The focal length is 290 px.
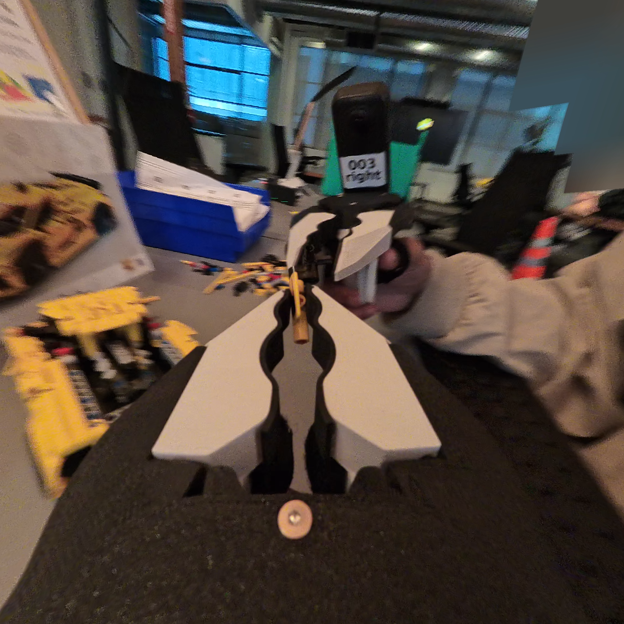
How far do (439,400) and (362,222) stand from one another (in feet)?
0.490

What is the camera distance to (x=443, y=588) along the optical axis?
0.042 meters

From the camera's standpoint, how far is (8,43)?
31.6 centimetres

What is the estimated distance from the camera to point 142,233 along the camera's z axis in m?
0.518

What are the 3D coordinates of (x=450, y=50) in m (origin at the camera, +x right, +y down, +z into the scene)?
(2.262, -4.306, 4.981)

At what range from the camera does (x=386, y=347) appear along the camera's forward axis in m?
0.095

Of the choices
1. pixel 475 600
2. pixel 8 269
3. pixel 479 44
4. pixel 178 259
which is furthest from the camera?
pixel 479 44

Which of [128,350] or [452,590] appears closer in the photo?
[452,590]

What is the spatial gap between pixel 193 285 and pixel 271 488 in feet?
1.059

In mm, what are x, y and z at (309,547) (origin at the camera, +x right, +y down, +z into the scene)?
(-1, 38, 46)

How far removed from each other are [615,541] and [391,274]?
0.217m

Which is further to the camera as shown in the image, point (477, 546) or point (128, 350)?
point (128, 350)

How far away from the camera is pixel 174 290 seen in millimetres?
410

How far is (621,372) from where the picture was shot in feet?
0.981

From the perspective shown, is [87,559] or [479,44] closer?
[87,559]

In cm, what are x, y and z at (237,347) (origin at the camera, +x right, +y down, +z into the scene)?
(-2.4, 1.2, 9.3)

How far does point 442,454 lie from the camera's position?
6.5cm

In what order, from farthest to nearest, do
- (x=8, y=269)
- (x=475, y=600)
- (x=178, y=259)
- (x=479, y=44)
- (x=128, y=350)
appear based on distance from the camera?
(x=479, y=44) > (x=178, y=259) > (x=8, y=269) > (x=128, y=350) > (x=475, y=600)

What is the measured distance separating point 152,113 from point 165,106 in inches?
4.86

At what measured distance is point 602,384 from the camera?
307mm

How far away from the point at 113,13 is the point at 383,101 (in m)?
6.160

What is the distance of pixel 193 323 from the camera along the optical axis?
35.2 cm

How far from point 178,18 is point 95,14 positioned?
13.710 ft
